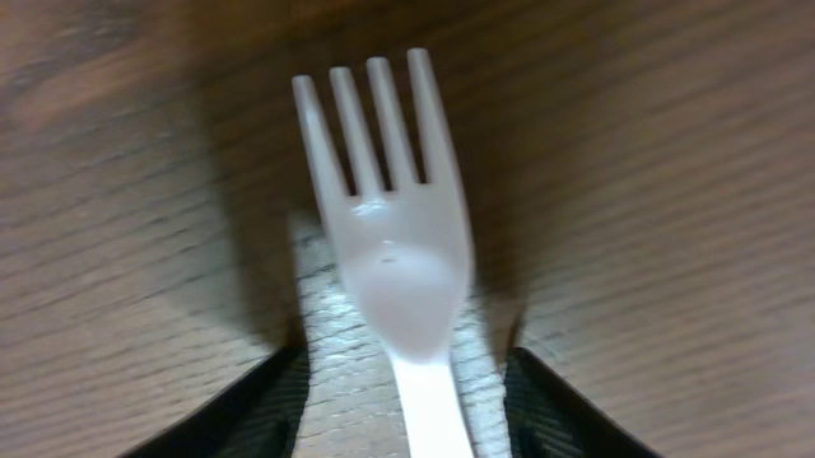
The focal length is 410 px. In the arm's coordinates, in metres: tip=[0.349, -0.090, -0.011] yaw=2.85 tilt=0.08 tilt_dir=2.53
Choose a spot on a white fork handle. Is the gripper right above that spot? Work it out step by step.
White fork handle: at (434, 420)
Spot straight below the gripper: (401, 366)
Gap right in the picture ≈ 0.008 m
Gap up in the picture ≈ -0.020 m
Picture right, in the arm's axes = (cos(yaw), sin(yaw)) = (cos(2.85), sin(2.85)) = (-0.958, 0.287)
Picture up, in the arm's axes = (-sin(yaw), cos(yaw)) = (-0.287, -0.958)
Move = gap right × picture right + gap up × picture up = 0.008 × (-0.958, 0.287) + (-0.020) × (-0.287, -0.958) = (-0.002, 0.021) m
Target = tip + move = (0.349, -0.090) + (-0.002, 0.021) = (0.347, -0.069) m
Length of the move = √((-0.002)² + 0.021²) = 0.021 m
Lined up (within 0.02 m)? 0.021 ≥ 0.02, so no
